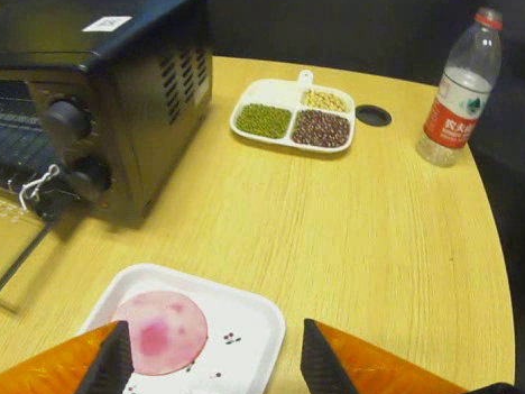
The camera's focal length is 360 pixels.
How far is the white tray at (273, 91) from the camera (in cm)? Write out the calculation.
True span ≈ 15.7 cm
Edges: (240, 98), (355, 119)
Span in the image = √((355 − 240)² + (119 − 98)²) = 117 px
Distance from the camera = focal length × true span / span in the image = 360 × 15.7 / 117 = 48.3 cm
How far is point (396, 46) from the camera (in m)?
0.565
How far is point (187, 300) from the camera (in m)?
0.273
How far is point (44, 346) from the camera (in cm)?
23.7
